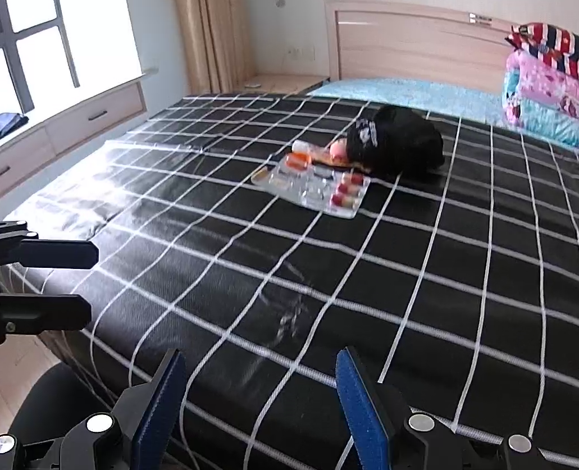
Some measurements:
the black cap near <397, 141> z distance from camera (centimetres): 29.5
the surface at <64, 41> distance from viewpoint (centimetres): 152.7
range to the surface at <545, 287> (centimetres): 19.2
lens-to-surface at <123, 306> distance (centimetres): 21.6
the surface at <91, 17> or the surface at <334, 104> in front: surface at <334, 104>
